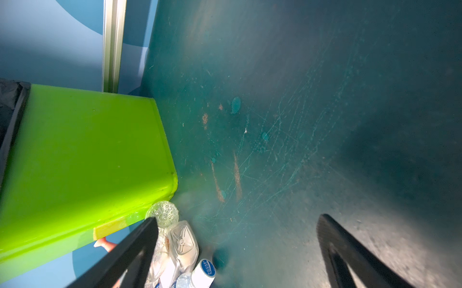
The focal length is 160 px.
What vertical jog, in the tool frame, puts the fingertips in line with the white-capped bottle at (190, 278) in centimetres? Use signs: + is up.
-20.0
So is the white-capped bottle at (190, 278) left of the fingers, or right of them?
left
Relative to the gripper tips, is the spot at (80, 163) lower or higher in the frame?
higher
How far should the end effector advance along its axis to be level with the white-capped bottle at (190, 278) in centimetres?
6.0
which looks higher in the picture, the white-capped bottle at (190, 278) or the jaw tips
the jaw tips
